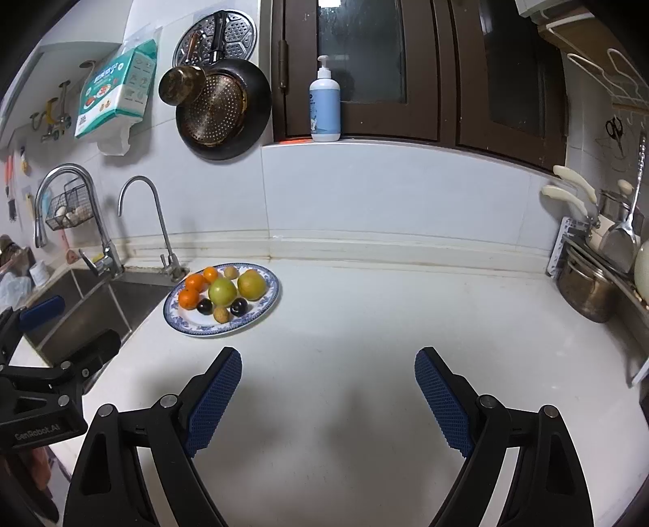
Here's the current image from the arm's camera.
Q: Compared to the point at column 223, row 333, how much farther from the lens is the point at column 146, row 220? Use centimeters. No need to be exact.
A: The point at column 146, row 220 is farther by 22 centimetres.
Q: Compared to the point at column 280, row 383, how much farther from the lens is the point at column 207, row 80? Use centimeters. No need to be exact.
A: The point at column 207, row 80 is farther by 4 centimetres.
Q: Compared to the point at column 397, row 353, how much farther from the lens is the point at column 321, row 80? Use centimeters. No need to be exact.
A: The point at column 321, row 80 is farther by 5 centimetres.
